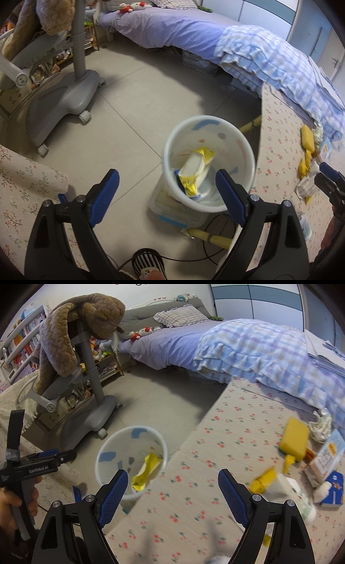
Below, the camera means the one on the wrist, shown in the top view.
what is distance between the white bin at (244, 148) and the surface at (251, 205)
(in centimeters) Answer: 21.6 cm.
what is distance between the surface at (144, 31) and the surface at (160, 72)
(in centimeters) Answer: 33.9 cm.
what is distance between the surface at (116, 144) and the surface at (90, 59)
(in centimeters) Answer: 101.4 cm.
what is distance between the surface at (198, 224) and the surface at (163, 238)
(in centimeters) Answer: 17.5 cm.
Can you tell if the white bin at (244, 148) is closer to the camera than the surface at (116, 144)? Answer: Yep.
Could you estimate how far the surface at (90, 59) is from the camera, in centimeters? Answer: 96.6 cm.
